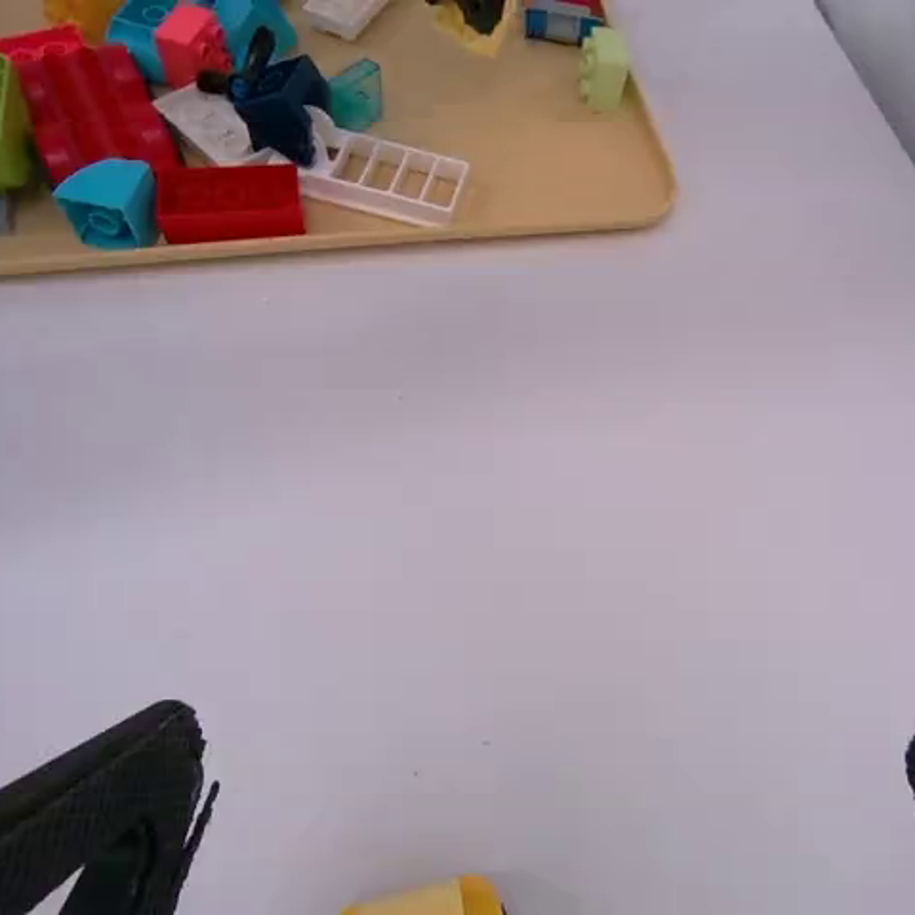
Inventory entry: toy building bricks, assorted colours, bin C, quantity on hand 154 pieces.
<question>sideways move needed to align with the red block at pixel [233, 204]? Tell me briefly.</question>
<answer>Around 15.4 cm left.</answer>
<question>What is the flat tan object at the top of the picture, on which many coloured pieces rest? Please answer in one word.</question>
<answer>Tray</answer>
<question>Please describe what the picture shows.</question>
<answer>The picture shows a pale work surface with assorted colourful toy building pieces on a tan holder at the top, dark gripper parts at the lower edges, and a partly visible yellow object at the bottom.</answer>
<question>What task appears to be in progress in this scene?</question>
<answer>A gripper appears to be handling or sorting toy building blocks.</answer>
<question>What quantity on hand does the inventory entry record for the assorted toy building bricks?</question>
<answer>154 pieces</answer>
